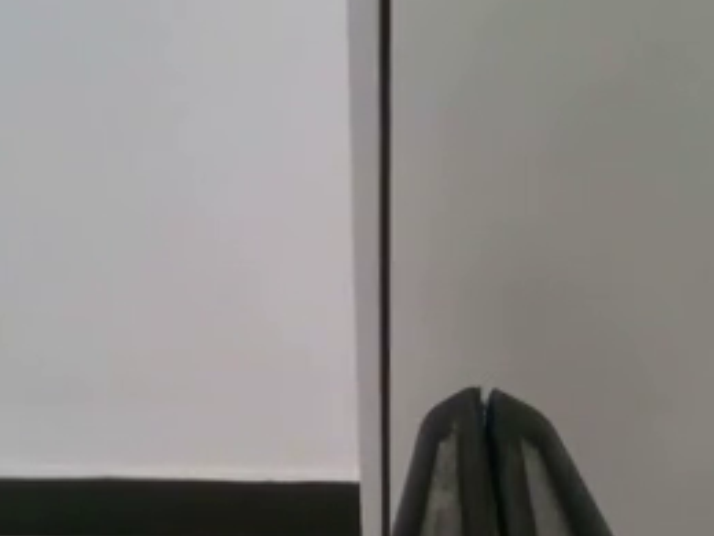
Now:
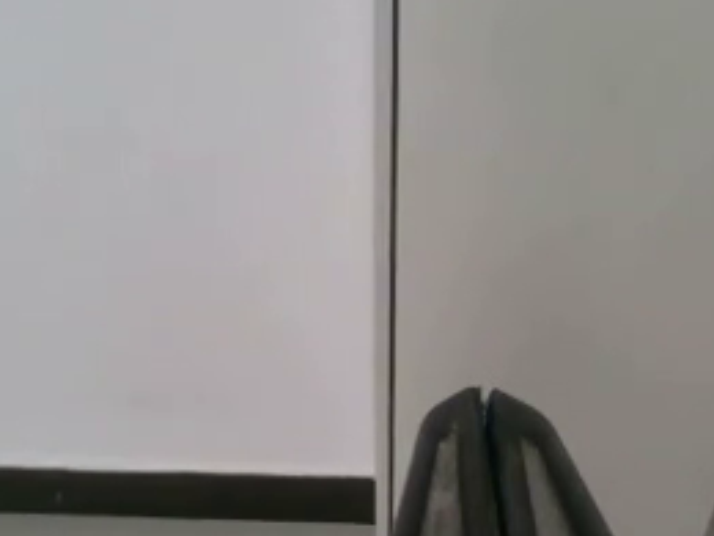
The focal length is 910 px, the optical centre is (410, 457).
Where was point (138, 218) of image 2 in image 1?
[13, 112]
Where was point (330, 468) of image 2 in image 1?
[304, 472]
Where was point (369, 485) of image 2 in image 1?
[352, 491]
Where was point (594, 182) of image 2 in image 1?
out of view
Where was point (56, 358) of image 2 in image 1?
out of view
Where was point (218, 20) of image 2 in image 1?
out of view
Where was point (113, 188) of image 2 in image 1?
out of view
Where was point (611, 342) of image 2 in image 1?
out of view
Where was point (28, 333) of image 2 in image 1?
out of view
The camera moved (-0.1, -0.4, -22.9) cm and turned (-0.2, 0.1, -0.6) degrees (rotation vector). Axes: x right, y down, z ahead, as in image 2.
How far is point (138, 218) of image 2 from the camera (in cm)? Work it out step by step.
Match in image 1: (13, 112)
Lens distortion: small
With the camera's turn undone = (13, 112) rotated by (0.2, -0.1, 0.6) degrees = (14, 104)
Shift in x = 14 - 138 = -124 px
Pixels from centre = 14 - 410 = -396 px
Depth = (focal length * move right - pixels from centre * move ahead) / shift = (910 * (-0.1) - (-396) * (-22.9)) / (-124) = (-91 - 9068.4) / (-124) = -9159.4 / (-124) = 73.9 cm
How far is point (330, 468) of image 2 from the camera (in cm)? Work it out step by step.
Match in image 1: (304, 472)
Lens distortion: small
With the camera's turn undone = (304, 472) rotated by (0.2, -0.1, 0.6) degrees = (302, 468)
Shift in x = 302 - 330 = -28 px
Pixels from centre = 302 - 410 = -108 px
Depth = (focal length * move right - pixels from centre * move ahead) / shift = (910 * (-0.1) - (-108) * (-22.9)) / (-28) = (-91 - 2473.2) / (-28) = -2564.2 / (-28) = 91.6 cm
